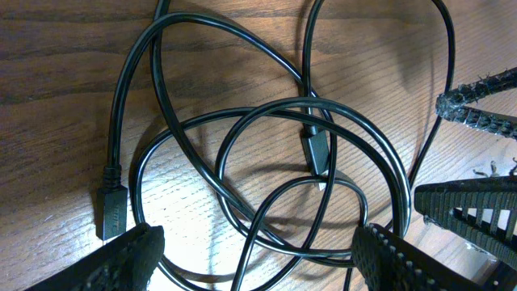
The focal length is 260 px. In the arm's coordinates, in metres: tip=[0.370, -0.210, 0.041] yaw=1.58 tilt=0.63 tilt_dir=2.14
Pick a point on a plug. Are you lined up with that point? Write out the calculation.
Plug: pixel (111, 193)
Spot straight below the gripper: (207, 198)
Gap right in the image ≈ -0.044 m
Gap up in the image ≈ 0.012 m
Image right, in the arm's axes = (cos(yaw), sin(yaw)) = (cos(1.58), sin(1.58)) = (-0.009, 1.000)
Image up, in the arm's axes = (-sin(yaw), cos(yaw)) = (-1.000, -0.009)
Move = gap right × image right + gap up × image up = -0.044 × (-0.009, 1.000) + 0.012 × (-1.000, -0.009) = (-0.012, -0.044) m
Goal = tip + move = (0.370, -0.210) + (-0.012, -0.044) = (0.358, -0.254) m
Distance to move = √((-0.012)² + (-0.044)²) = 0.046 m
Lined up (within 0.02 m)? 0.046 ≥ 0.02, so no
